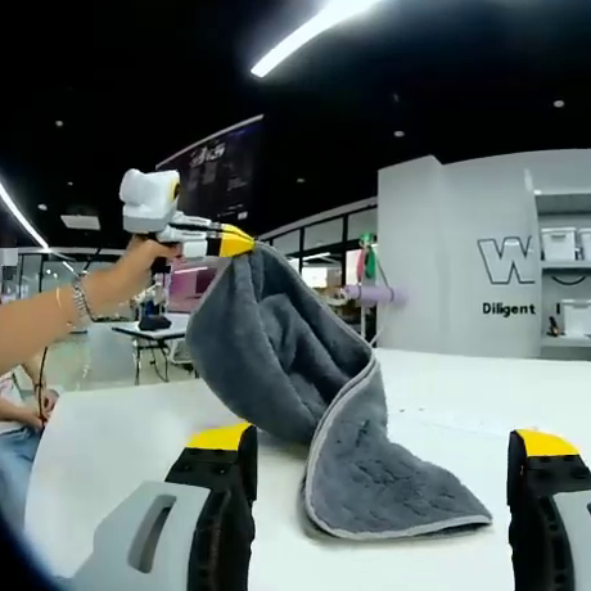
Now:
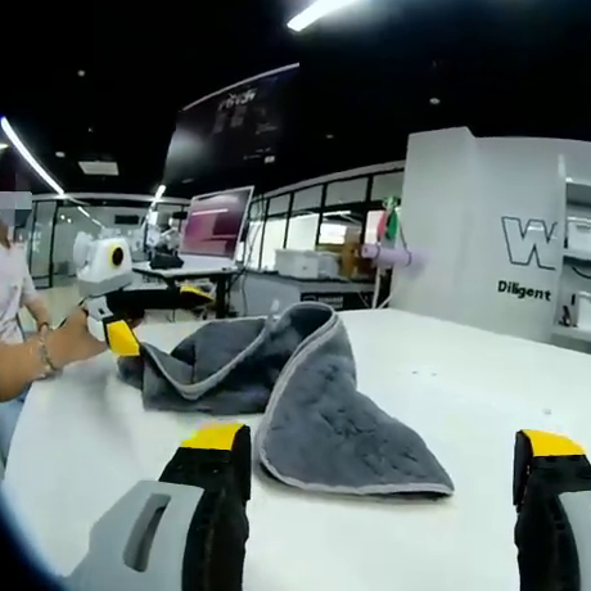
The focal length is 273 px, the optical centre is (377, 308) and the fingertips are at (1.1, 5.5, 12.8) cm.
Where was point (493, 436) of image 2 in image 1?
[487, 458]
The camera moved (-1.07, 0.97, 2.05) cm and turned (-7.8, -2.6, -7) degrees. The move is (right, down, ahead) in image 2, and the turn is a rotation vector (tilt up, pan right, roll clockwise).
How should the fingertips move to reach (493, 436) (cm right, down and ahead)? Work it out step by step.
In image 1: (487, 458)
Lens distortion: too large to triangulate
Estimated depth ≈ 26.1 cm
Right of the camera ≈ 13.1 cm
Down from the camera ≈ 14.3 cm
From the fingertips = (right, down, depth) - fingertips = (13.1, 14.3, 26.1) - (1.1, 5.5, 12.8) = (12.0, 8.8, 13.3) cm
Between the fingers? no
